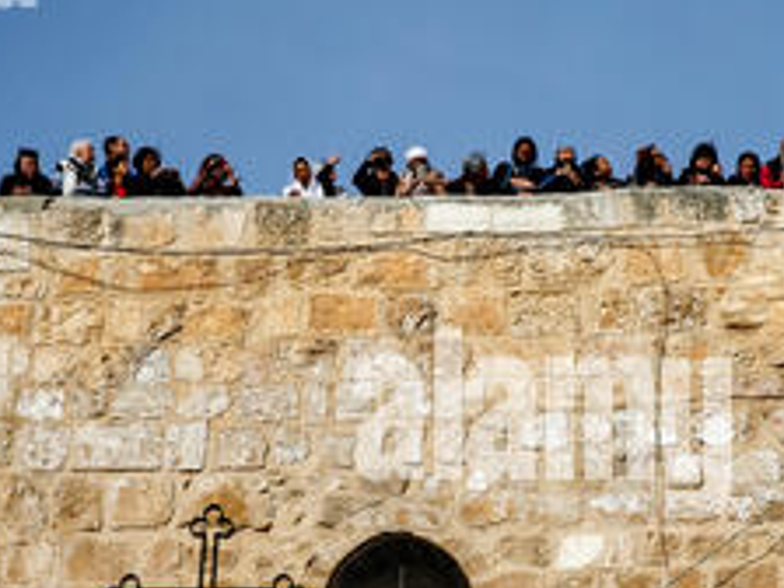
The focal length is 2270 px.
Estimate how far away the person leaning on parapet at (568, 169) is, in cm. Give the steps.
Edges: (565, 145), (565, 192)
Real span ≈ 25.6 cm
Span in the image = 192 − 145 = 47 px
Depth = focal length × real span ÷ span in the image = 2270 × 25.6 ÷ 47 = 1236.4 cm
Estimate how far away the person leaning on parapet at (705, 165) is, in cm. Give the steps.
Edges: (679, 178), (725, 178)
Real span ≈ 24.9 cm
Span in the image = 725 − 679 = 46 px
Depth = focal length × real span ÷ span in the image = 2270 × 24.9 ÷ 46 = 1228.8 cm
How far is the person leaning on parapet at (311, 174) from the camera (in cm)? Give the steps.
Edges: (282, 190), (340, 189)
Real span ≈ 32.9 cm
Span in the image = √((340 − 282)² + (190 − 189)²) = 58 px
Depth = focal length × real span ÷ span in the image = 2270 × 32.9 ÷ 58 = 1287.6 cm
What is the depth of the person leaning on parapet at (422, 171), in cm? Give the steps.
Edges: (421, 145), (421, 196)
Real span ≈ 27.7 cm
Span in the image = 196 − 145 = 51 px
Depth = focal length × real span ÷ span in the image = 2270 × 27.7 ÷ 51 = 1232.9 cm
